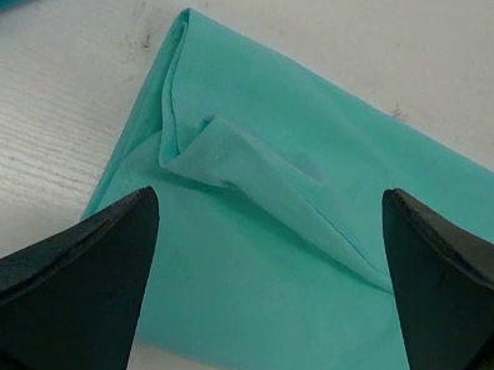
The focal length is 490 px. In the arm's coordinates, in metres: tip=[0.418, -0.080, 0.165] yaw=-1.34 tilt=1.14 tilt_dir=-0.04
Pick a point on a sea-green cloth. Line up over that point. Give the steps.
Sea-green cloth: pixel (308, 283)
Spot straight below the gripper: (148, 212)
Gap right in the picture: about 0.104 m
Gap up in the picture: about -0.042 m
Picture right, in the arm's axes = (cos(yaw), sin(yaw)) = (cos(-1.34), sin(-1.34)) = (0.229, -0.973)
Picture up, in the arm's axes = (-sin(yaw), cos(yaw)) = (0.973, 0.229)
Move = gap right * picture right + gap up * picture up = 0.104 * (0.229, -0.973) + (-0.042) * (0.973, 0.229) = (-0.017, -0.111) m
Goal = tip + move = (0.418, -0.080) + (-0.017, -0.111) = (0.401, -0.191) m
Distance to move = sqrt((-0.017)^2 + (-0.111)^2) = 0.112 m
Lined up before moving (within 0.02 m)? 0.112 >= 0.02, so no
